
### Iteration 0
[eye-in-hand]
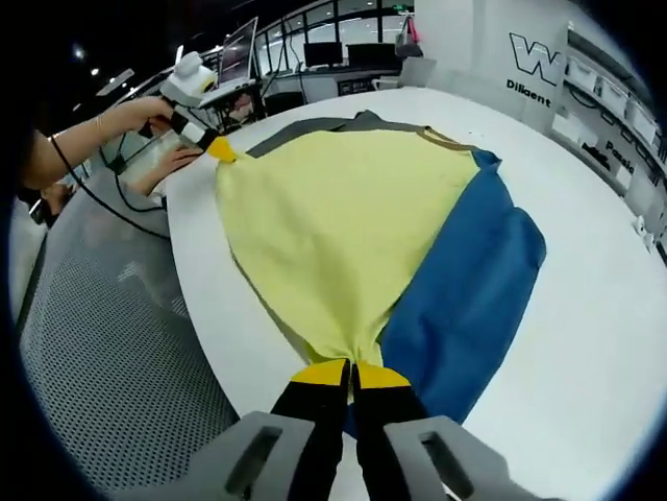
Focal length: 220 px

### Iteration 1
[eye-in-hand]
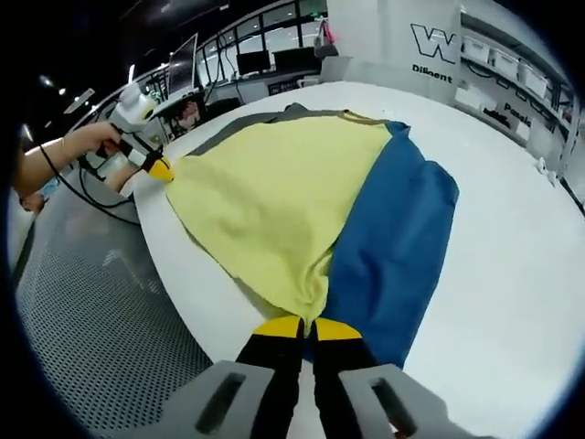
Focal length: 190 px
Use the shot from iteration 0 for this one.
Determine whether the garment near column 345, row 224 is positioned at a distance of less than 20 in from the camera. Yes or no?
yes
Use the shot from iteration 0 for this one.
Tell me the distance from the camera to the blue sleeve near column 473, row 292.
Roughly 6.1 in from the viewpoint.
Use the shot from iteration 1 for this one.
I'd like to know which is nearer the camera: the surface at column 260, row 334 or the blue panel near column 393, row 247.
The surface at column 260, row 334 is closer.
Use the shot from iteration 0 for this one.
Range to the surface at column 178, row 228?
9.5 in, roughly.
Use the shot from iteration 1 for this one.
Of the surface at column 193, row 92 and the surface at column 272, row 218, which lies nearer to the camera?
Going with the surface at column 272, row 218.
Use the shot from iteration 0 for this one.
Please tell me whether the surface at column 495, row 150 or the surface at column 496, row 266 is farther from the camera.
The surface at column 495, row 150 lies farther out.
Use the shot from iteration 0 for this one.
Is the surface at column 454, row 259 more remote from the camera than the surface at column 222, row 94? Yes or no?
no
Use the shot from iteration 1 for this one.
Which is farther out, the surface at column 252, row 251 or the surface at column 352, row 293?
The surface at column 252, row 251.
